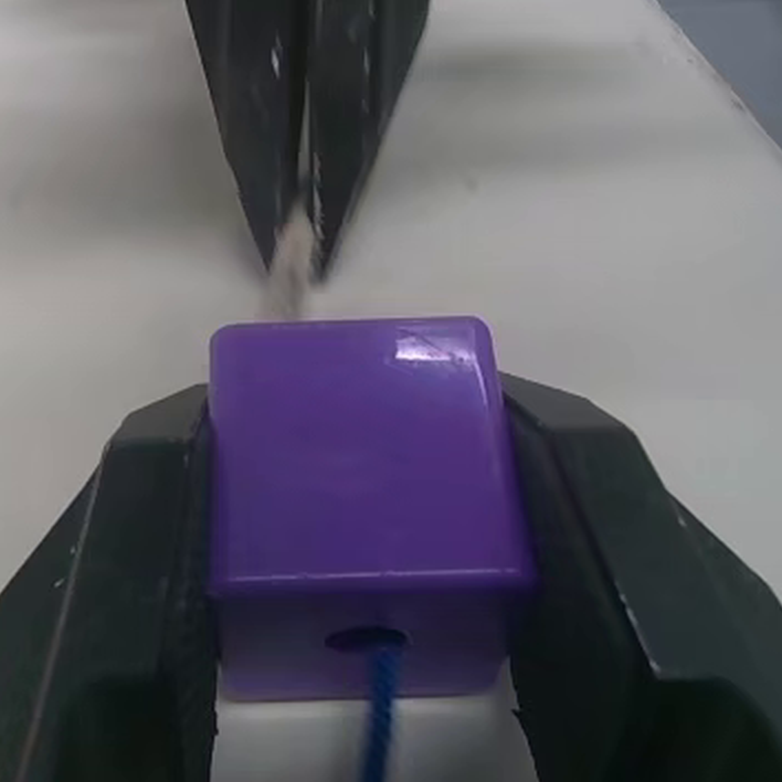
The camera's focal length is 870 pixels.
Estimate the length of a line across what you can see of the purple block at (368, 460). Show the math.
Real size ≈ 3.5 cm
Edges: (364, 321), (375, 672)
Apparent size = √((375 - 364)² + (672 - 321)²) = 351 px
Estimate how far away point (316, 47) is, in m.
0.121
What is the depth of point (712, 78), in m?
0.157
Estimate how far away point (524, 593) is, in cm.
7.2
